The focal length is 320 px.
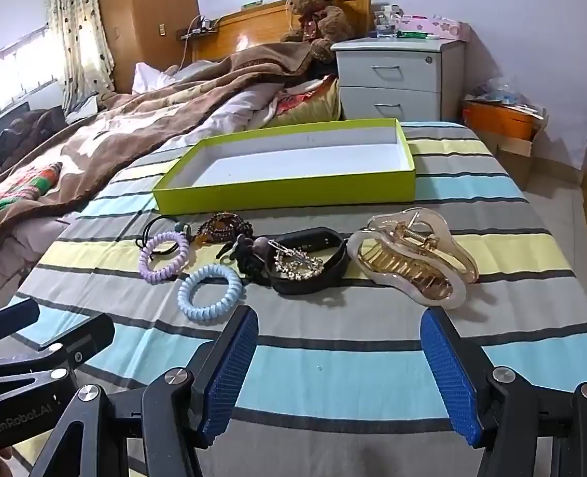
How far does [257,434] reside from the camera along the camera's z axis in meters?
0.147

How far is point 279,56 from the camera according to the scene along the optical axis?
113.1 centimetres

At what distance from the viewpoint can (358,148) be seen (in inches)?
15.42

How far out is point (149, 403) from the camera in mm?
67

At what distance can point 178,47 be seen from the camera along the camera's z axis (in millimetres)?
1937

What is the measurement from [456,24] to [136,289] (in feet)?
4.315

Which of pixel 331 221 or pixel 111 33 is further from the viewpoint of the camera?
pixel 111 33

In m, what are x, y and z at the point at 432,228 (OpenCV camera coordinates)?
(0.087, -0.006, 0.188)

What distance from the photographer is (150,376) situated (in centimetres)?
18.5

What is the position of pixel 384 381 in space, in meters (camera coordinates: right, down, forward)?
(0.048, 0.079, 0.157)

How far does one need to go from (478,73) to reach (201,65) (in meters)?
1.639

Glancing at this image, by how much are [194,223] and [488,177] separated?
1.033 feet

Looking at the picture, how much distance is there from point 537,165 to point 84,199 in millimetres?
1662

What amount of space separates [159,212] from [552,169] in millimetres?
1519

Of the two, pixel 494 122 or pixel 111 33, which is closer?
pixel 494 122

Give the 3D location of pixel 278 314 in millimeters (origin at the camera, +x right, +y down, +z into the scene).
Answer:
(-11, 51, 211)

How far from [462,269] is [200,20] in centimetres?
235.9

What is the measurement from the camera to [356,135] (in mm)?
395

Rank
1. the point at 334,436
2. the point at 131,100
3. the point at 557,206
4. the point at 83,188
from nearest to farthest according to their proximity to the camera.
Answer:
the point at 334,436 < the point at 83,188 < the point at 557,206 < the point at 131,100

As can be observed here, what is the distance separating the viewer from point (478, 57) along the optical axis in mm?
1038

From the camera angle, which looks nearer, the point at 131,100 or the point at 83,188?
the point at 83,188

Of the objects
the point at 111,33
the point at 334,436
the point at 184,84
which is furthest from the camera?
the point at 111,33

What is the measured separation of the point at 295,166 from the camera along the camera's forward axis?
14.86 inches
